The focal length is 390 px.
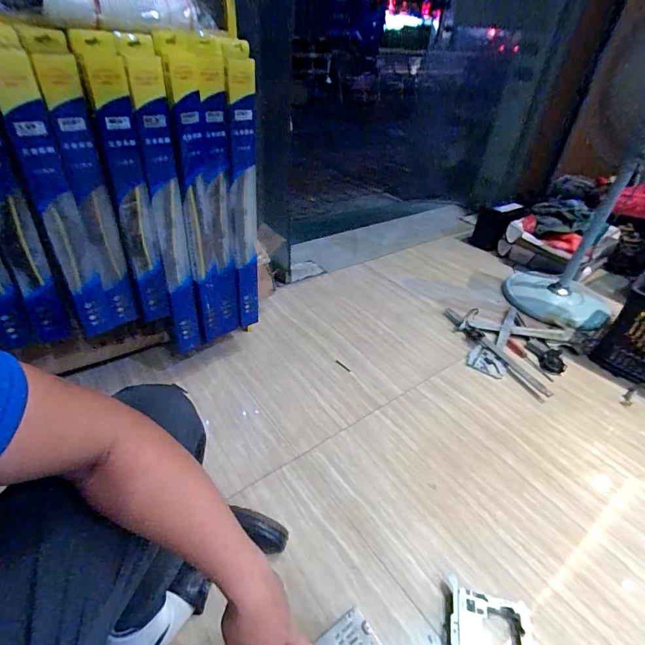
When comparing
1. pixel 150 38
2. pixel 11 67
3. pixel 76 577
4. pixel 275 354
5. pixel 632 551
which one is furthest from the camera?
pixel 275 354

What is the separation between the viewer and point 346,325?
135.4cm

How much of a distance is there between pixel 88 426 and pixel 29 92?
51.6 cm

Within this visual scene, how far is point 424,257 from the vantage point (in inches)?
72.25

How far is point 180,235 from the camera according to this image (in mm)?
839

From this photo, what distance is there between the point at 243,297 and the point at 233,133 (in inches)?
17.07

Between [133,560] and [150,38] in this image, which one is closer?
[133,560]

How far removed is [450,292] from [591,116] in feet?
4.70

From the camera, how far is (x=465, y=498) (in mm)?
894

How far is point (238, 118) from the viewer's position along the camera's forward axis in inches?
30.92

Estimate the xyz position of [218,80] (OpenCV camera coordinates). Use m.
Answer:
(-0.189, -0.438, 0.702)

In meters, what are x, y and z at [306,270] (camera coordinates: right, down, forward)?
(-0.068, -0.221, 1.650)

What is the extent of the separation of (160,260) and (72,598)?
61.4cm

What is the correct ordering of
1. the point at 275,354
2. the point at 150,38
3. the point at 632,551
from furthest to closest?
the point at 275,354 > the point at 632,551 > the point at 150,38

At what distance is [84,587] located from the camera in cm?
40.5

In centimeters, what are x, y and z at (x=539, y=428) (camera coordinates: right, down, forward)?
(60.8, 29.6, 108.7)

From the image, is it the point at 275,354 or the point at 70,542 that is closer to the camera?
the point at 70,542

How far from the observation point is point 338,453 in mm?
962

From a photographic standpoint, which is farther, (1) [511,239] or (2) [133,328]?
(1) [511,239]

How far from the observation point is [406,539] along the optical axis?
811 millimetres

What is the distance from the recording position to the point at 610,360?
1.32 meters

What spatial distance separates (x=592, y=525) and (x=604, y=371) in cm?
64.3

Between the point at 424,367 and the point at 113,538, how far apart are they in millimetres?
984
